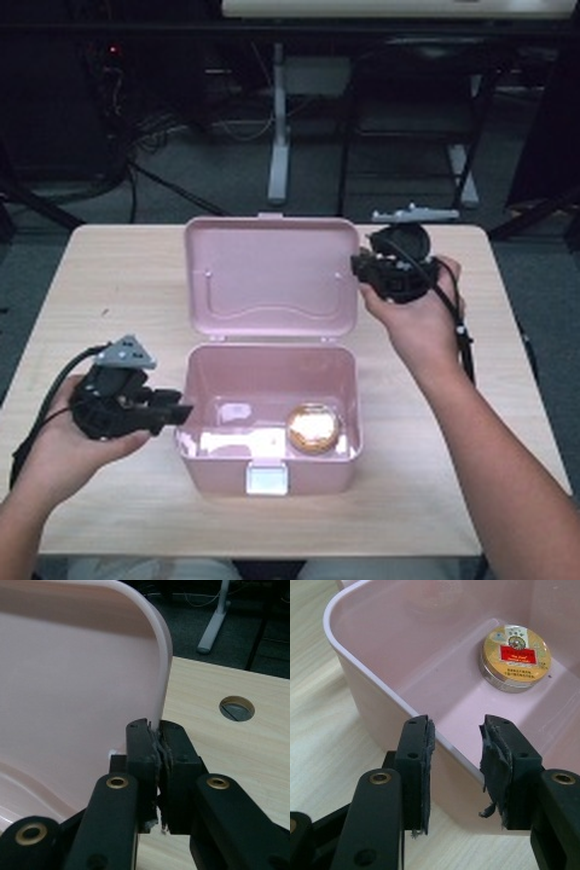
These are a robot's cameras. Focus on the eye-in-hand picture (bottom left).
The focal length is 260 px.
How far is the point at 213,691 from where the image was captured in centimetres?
41.4

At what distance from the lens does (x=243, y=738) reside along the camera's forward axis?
361 millimetres

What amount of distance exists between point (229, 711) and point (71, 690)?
0.30 metres

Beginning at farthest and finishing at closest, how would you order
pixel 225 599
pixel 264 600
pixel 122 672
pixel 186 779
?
pixel 264 600
pixel 225 599
pixel 122 672
pixel 186 779

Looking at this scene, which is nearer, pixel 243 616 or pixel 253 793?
pixel 253 793

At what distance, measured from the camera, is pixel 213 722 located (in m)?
0.38

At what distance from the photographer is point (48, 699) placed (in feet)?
0.53

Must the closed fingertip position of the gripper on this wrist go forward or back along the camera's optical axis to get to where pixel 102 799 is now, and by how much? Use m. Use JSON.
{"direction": "back", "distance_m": 0.050}

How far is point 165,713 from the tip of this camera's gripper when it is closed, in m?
0.28

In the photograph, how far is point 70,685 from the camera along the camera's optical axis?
0.489 feet

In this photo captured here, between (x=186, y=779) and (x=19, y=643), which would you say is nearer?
(x=186, y=779)

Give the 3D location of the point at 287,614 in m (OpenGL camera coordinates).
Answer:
(0.845, 0.660, -1.606)

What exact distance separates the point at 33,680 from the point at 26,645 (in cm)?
2.2

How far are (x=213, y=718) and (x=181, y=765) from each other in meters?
0.32

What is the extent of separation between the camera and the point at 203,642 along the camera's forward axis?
1.44 metres

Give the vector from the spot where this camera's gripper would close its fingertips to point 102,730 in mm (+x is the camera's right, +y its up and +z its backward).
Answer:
(-27, 3, -34)

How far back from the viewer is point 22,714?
0.17 meters

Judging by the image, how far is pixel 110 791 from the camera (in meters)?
0.07

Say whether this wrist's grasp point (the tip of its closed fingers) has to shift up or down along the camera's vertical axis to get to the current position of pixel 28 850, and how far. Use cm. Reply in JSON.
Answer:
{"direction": "down", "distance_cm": 1.8}

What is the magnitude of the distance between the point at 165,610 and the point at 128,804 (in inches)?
71.46

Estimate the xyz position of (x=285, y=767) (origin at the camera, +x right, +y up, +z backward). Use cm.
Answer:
(17.3, -5.3, -33.3)

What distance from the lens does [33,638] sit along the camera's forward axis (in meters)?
0.15

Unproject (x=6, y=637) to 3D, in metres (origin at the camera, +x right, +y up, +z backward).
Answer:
(-0.087, 0.055, -0.160)

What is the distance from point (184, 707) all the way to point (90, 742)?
0.26m

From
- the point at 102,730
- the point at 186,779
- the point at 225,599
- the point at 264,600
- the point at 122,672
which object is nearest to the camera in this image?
the point at 186,779

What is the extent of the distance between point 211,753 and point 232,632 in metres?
1.38

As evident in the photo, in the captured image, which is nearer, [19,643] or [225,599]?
[19,643]
